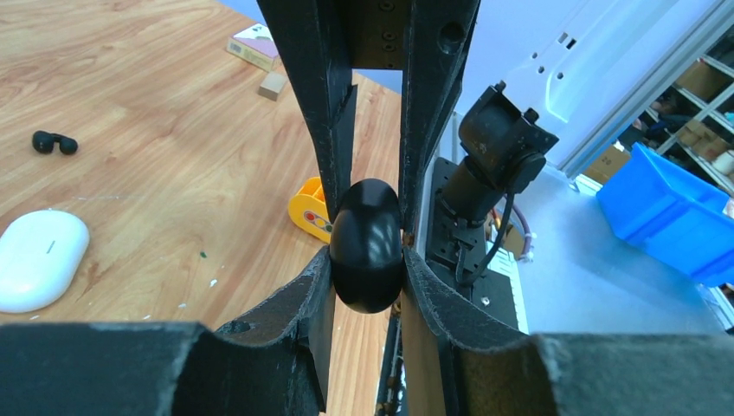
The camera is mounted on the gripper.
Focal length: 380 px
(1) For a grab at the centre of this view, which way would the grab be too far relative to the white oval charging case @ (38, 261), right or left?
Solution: Right
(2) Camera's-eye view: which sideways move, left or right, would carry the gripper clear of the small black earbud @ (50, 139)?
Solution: Right
